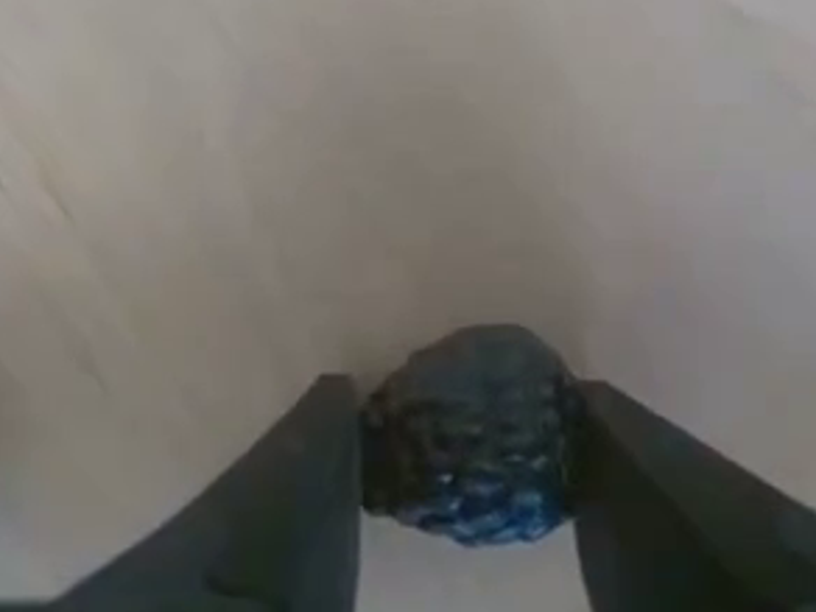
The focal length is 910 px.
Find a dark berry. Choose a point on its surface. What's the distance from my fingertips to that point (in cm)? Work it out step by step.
Where the fingertips would meet: at (469, 443), depth: about 10.9 cm
Dark berry: at (465, 434), depth: about 9.3 cm
Forward = object depth - fingertip depth = 9.3 - 10.9 = -1.6 cm
Right of the fingertips: about -0.2 cm
Down from the fingertips: about -0.4 cm
Straight-line distance = sqrt(forward^2 + right^2 + down^2) = sqrt((-1.6)^2 + (-0.2)^2 + (-0.4)^2) = 1.7 cm
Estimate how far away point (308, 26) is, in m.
0.096
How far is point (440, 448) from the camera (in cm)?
9.3
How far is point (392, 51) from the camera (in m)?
0.096
